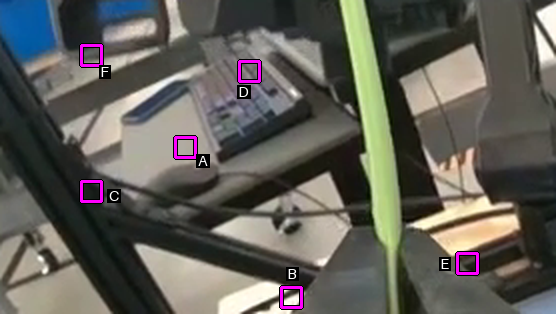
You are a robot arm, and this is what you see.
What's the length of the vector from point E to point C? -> 13.9 inches.
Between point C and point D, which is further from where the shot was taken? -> Point D.
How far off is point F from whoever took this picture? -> 8.9 inches.
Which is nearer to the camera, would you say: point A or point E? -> Point E.
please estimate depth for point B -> 27.9 inches.
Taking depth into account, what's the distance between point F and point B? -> 20.6 inches.
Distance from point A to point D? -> 8.9 inches.
